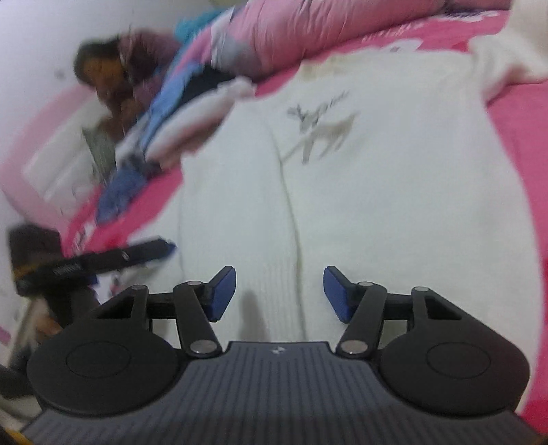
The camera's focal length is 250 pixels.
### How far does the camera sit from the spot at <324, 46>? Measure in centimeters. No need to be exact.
roughly 54 centimeters

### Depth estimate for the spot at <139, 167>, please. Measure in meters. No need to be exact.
roughly 0.61 meters

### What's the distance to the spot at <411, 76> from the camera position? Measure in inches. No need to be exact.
roughly 11 inches

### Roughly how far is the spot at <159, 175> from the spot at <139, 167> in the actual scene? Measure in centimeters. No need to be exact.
roughly 12 centimeters

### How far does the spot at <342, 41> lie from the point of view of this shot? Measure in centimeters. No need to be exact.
roughly 52 centimeters

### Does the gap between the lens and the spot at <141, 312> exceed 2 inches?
yes

